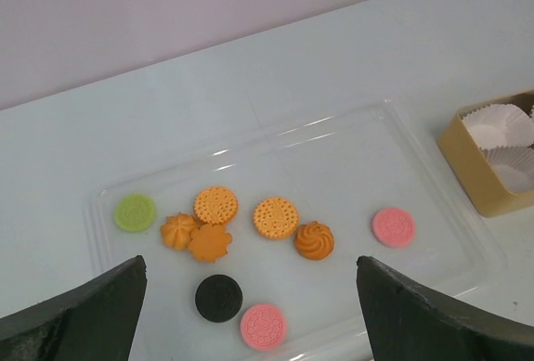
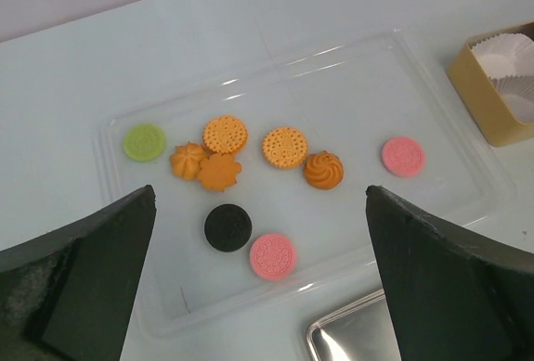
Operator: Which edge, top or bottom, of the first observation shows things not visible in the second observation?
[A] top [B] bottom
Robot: A
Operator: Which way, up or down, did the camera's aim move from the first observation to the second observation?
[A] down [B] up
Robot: A
